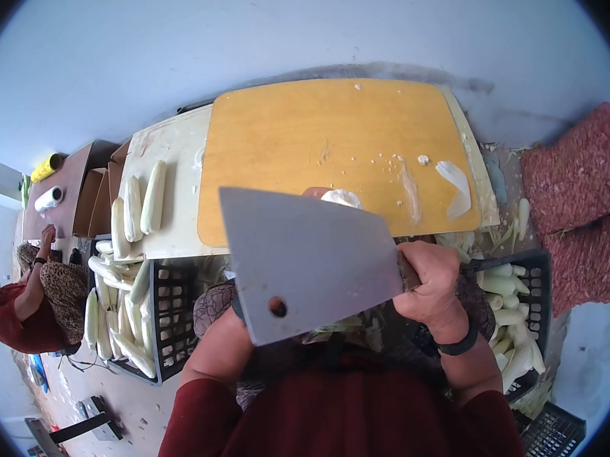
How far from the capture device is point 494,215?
1.332 ft

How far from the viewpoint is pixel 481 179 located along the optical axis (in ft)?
1.404

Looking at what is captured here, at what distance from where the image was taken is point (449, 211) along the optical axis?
15.80 inches

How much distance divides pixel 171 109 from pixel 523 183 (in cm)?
131.1

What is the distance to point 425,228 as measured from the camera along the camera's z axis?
402 millimetres

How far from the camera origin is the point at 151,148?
524 millimetres

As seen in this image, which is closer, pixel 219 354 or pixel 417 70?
pixel 219 354

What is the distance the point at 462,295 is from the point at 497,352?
341mm

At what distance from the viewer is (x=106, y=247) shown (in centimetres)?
52.9

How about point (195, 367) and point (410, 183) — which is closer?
point (195, 367)

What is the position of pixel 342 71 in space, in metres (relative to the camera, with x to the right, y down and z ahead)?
(0.097, -0.396, 0.492)

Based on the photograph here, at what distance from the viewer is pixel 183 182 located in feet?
1.550

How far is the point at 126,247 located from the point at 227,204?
1.686ft

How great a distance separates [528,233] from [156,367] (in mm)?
1343

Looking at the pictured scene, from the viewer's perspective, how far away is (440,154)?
17.09 inches

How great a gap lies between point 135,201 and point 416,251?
578mm

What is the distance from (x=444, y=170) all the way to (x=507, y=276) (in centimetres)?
38.6

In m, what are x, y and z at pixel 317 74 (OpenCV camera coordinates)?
(0.034, -0.394, 0.506)

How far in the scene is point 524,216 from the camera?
0.598 m

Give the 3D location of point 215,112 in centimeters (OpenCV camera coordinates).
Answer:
(-21.3, -27.7, 48.3)
